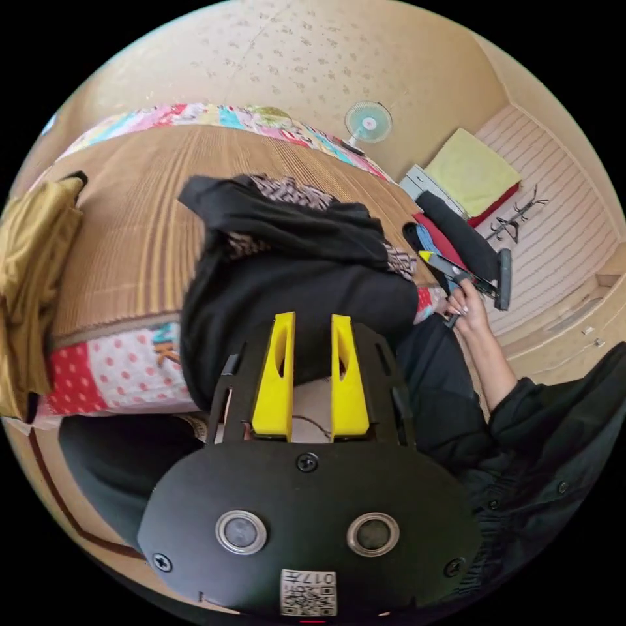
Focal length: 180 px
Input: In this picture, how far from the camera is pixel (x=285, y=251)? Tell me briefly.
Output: Pixel (x=285, y=251) lies at roughly 0.301m from the camera.
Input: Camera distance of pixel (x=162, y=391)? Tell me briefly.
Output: In camera coordinates, pixel (x=162, y=391) has a depth of 0.187m.
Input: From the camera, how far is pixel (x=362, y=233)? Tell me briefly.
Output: The camera's distance to pixel (x=362, y=233) comes out to 0.411m.
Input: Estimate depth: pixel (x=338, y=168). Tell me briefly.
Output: Pixel (x=338, y=168) has a depth from the camera of 0.839m.
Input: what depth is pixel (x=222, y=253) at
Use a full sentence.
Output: Relative to the camera, pixel (x=222, y=253) sits at a depth of 0.235m.
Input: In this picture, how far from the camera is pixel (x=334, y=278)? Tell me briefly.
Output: The distance between the lens and pixel (x=334, y=278) is 0.355m.
